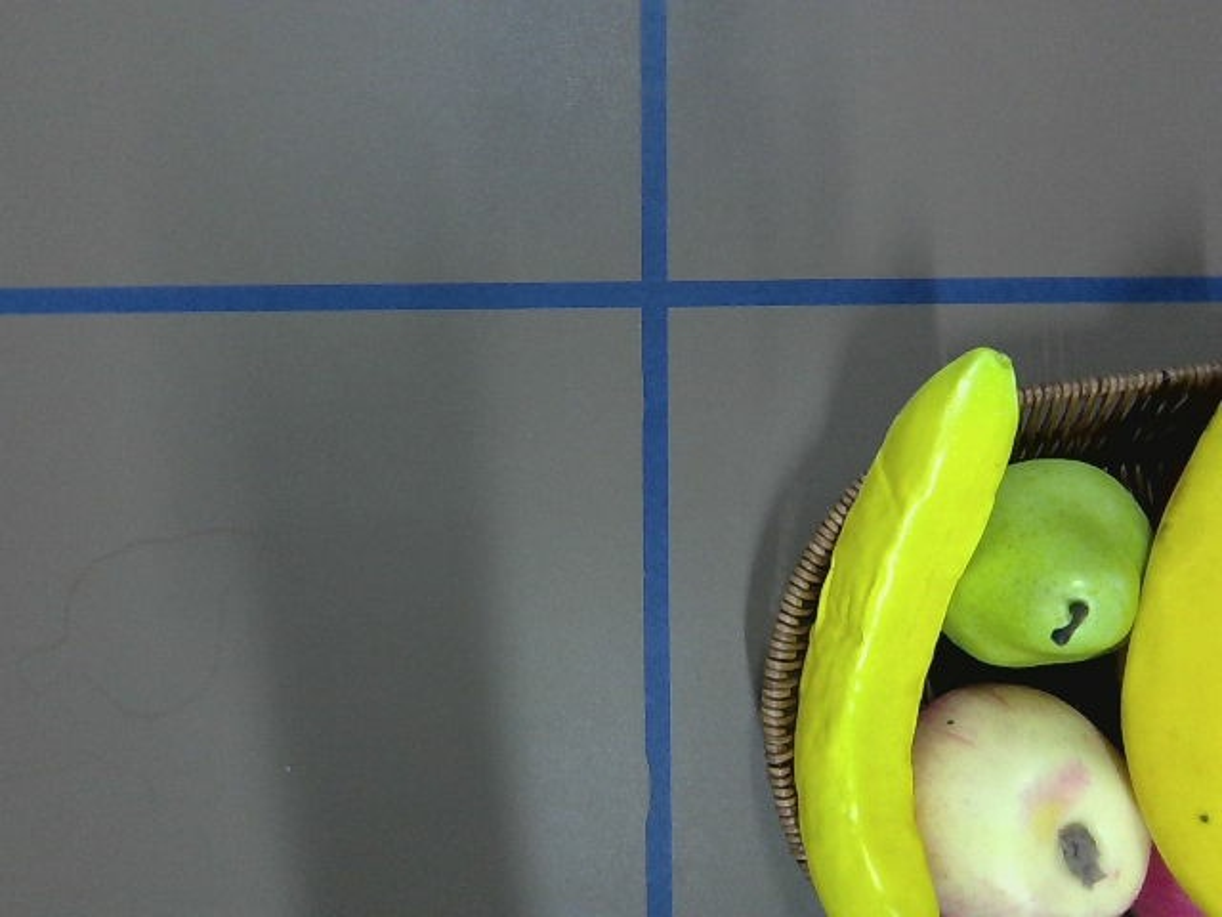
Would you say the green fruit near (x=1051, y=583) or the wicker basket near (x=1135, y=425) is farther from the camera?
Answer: the wicker basket
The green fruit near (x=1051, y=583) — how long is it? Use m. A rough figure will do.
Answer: 0.07 m
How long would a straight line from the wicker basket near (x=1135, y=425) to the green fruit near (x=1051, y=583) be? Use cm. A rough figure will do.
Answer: 10 cm
